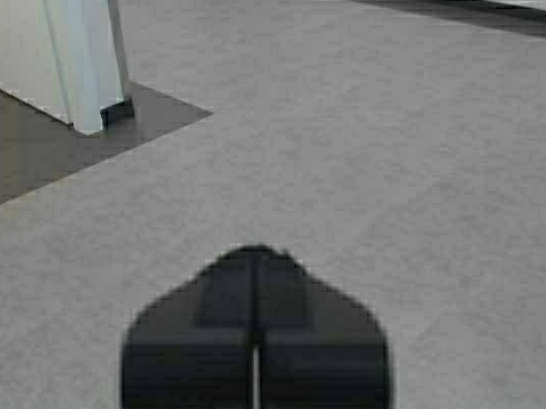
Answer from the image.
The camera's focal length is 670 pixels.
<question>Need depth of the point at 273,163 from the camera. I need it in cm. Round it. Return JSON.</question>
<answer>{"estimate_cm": 268}</answer>
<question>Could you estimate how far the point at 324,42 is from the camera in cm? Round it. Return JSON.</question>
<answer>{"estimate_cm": 397}</answer>
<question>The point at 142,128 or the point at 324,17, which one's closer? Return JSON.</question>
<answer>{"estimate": "point at 142,128"}</answer>
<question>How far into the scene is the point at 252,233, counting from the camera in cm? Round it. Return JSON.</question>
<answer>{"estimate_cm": 225}</answer>
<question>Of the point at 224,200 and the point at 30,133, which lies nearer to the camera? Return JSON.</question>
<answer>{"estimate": "point at 224,200"}</answer>
